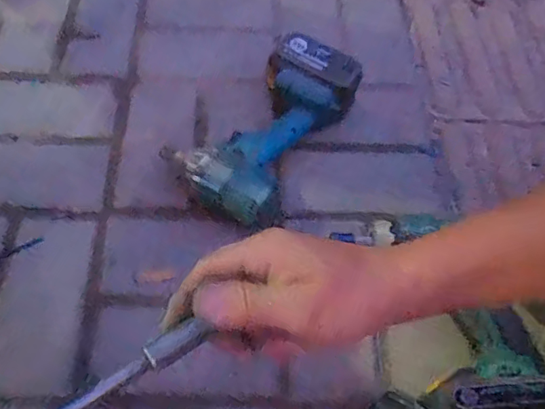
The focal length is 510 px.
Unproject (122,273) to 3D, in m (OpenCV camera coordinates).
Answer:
(-0.162, 0.074, 0.544)

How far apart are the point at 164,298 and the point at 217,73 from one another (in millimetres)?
310

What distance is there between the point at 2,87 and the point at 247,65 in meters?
0.316

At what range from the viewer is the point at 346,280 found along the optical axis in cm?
27.3

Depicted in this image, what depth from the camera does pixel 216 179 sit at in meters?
0.538

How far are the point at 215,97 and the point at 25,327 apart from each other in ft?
1.159

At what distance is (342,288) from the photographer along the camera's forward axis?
272mm

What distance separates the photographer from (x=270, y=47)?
0.705 metres

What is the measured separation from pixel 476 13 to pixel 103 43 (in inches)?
21.84

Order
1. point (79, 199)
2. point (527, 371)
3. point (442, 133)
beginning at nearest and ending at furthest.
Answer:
1. point (527, 371)
2. point (79, 199)
3. point (442, 133)

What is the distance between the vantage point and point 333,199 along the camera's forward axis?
59.6cm

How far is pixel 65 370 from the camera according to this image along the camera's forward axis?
49.4 cm

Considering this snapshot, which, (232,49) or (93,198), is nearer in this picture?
(93,198)

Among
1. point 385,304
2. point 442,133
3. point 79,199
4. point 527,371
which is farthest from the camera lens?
point 442,133

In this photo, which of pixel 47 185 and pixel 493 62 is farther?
pixel 493 62

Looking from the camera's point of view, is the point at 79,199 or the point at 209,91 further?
the point at 209,91

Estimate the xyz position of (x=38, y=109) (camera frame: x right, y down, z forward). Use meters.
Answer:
(-0.293, -0.119, 0.624)

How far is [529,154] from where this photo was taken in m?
0.668

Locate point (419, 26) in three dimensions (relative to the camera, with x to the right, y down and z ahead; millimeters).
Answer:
(223, -271, 764)

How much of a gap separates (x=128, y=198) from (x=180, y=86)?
180 millimetres

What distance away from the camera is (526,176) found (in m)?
0.653

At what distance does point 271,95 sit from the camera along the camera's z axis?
0.637 m

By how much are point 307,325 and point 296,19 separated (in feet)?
1.891
